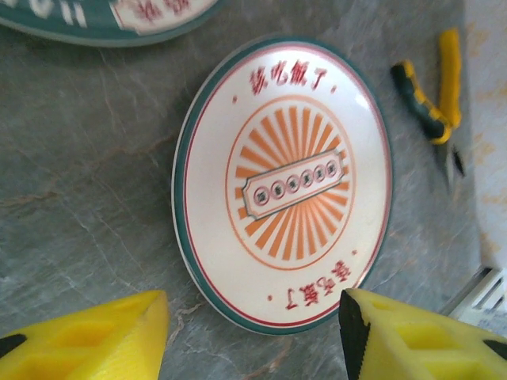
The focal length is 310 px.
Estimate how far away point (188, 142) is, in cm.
14.7
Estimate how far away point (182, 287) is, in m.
0.167
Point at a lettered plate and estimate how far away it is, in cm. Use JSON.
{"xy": [92, 23], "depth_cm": 12.3}
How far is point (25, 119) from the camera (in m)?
0.124
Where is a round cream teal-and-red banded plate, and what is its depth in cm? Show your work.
Location: (282, 172)
Edges: (282, 38), (282, 333)
Size in pixels = 333 - 38 = 295 px
Physical size ~ 17.3 cm
Depth = focal length * physical size / size in pixels = 310 * 17.3 / 295 = 18.2 cm
